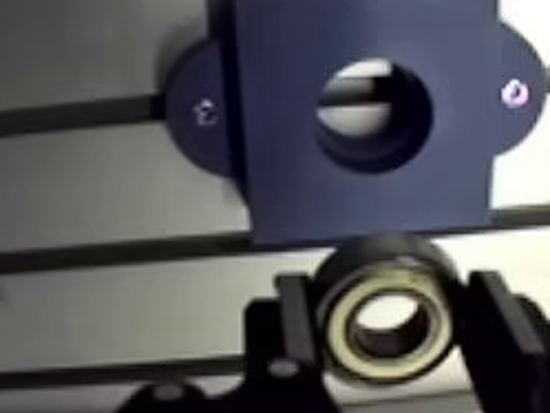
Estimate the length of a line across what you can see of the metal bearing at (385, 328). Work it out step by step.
Physical span: about 3.1 cm
Edge pixels: (385, 237), (385, 383)
Span in the image = 383 - 237 = 146 px
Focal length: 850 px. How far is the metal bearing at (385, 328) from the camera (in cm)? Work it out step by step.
Depth = focal length * physical span / span in the image = 850 * 3.1 / 146 = 18.0 cm
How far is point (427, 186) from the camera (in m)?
0.249
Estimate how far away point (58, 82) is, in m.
0.255
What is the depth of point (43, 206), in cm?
27.4
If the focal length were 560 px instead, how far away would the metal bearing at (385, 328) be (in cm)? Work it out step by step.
Depth = focal length * physical span / span in the image = 560 * 3.1 / 146 = 11.9 cm
